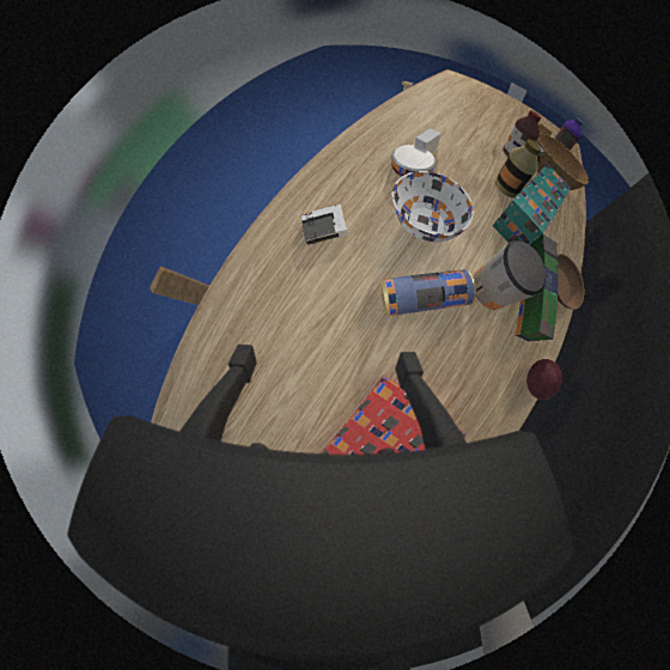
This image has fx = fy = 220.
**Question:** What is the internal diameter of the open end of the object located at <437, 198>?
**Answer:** 12 cm

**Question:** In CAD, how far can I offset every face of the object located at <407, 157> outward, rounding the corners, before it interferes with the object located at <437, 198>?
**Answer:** 4 cm

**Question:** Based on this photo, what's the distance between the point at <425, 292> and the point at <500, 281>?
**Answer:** 10 cm

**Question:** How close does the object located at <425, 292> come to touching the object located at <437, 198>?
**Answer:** 5 cm

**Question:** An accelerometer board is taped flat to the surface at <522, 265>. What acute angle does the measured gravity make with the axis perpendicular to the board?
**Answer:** 0°

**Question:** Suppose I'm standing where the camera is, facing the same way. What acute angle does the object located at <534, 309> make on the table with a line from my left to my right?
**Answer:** 71°

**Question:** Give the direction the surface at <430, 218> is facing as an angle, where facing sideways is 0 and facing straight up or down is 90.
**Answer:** 90°

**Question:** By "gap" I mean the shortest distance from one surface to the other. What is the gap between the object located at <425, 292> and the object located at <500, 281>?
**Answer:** 2 cm

